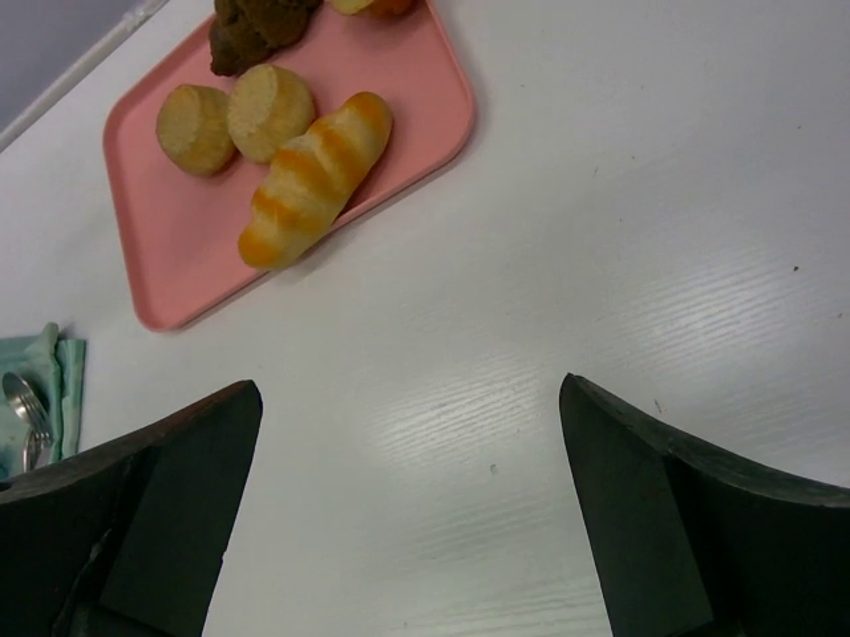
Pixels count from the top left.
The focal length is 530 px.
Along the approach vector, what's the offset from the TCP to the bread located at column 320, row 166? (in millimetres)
189 mm

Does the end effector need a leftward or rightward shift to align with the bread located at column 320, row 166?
left

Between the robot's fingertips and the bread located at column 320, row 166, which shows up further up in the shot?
the bread located at column 320, row 166

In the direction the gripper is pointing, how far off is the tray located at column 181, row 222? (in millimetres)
245 mm

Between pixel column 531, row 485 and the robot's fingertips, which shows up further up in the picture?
the robot's fingertips

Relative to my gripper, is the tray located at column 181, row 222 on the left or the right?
left

